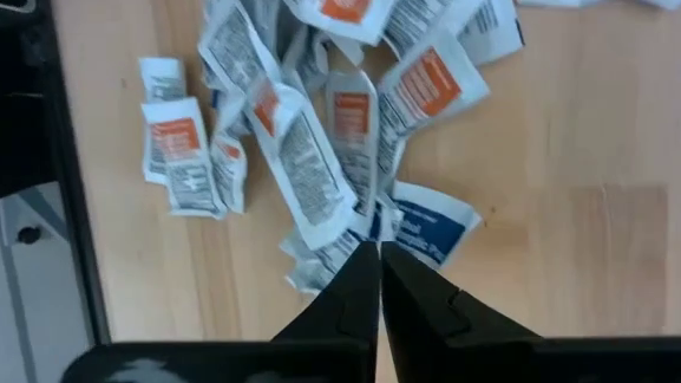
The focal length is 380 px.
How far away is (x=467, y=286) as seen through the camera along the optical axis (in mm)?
152

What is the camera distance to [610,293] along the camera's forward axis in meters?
0.134

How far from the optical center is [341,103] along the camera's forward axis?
153mm

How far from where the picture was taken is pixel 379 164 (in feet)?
0.503

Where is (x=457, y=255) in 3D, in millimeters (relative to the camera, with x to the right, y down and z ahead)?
(47, 26, 152)

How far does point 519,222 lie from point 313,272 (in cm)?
8.7

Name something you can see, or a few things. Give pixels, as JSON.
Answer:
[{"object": "packets", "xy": [333, 130]}]

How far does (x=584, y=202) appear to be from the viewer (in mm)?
133

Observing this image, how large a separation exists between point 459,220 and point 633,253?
0.196ft

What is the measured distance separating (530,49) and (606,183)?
54mm

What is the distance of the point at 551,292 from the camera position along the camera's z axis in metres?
0.141

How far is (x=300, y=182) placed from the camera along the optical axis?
0.480 ft

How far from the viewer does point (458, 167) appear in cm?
14.7

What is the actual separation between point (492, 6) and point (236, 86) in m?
0.096

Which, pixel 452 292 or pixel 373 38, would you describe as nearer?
pixel 452 292

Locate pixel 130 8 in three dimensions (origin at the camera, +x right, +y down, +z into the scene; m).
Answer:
(-0.103, -0.089, 0.189)

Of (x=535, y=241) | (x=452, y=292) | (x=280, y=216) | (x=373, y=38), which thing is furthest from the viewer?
(x=280, y=216)

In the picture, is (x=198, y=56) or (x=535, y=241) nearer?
(x=535, y=241)
